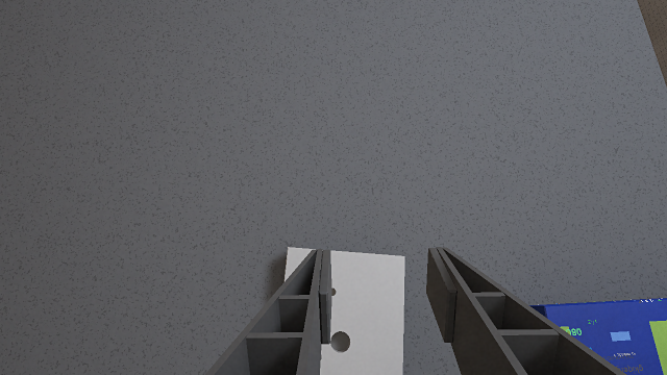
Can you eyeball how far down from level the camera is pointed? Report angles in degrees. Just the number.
73
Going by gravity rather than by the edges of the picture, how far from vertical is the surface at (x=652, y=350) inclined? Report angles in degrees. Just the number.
90
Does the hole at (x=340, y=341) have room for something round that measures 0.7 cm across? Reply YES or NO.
YES.
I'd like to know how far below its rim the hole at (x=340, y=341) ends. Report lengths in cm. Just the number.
1.4
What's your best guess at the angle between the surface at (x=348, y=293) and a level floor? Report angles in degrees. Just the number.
0
